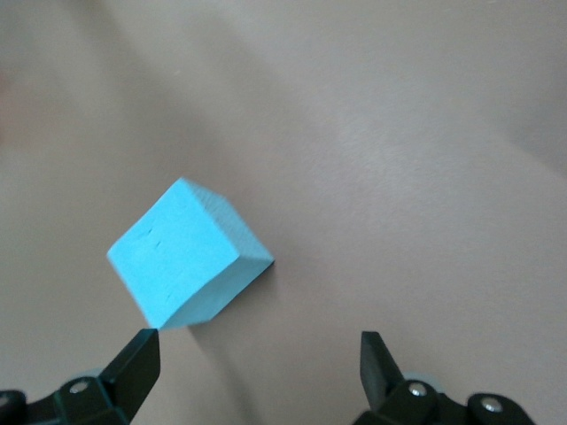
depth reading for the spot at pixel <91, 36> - 32 cm
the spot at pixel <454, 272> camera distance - 21 cm
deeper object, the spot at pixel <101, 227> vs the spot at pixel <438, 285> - The spot at pixel <101, 227>
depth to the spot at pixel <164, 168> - 27 cm
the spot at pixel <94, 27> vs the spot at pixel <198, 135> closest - The spot at pixel <198, 135>
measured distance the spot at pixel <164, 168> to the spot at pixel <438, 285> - 22 cm
